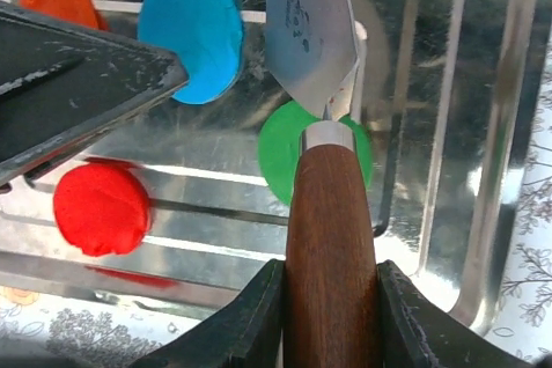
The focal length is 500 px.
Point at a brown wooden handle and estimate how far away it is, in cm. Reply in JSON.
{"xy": [331, 325], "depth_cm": 11.5}
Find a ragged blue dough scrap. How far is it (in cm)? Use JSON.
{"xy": [191, 24], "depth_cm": 25.7}
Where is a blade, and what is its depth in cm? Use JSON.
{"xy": [310, 36], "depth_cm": 20.3}
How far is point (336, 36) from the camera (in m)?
0.192
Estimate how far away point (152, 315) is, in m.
0.313
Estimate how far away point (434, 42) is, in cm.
24.6
